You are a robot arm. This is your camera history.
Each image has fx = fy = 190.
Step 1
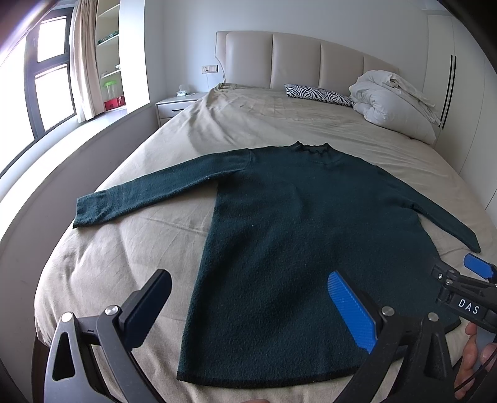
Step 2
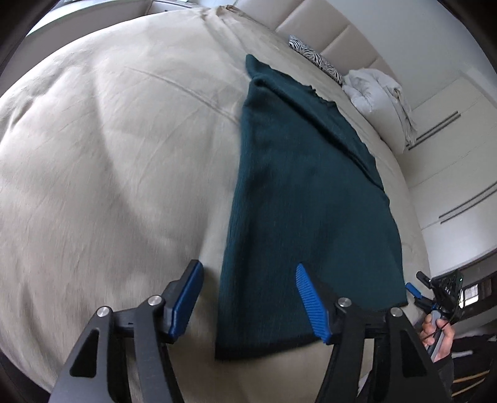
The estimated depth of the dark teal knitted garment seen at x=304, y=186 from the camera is 8.0 inches.
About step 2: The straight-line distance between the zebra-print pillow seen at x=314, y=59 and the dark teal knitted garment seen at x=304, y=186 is 57.8 inches.
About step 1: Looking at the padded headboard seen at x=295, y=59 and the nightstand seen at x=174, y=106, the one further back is the nightstand.
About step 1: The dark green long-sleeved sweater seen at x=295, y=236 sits 11.4 inches from the camera.
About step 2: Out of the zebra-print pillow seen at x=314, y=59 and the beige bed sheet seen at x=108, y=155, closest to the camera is the beige bed sheet.
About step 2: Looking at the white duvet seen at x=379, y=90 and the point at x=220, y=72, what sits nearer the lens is the point at x=220, y=72.
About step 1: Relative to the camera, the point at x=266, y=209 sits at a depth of 12.8 inches.
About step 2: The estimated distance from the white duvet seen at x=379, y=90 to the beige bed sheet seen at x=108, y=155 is 58.4 inches.
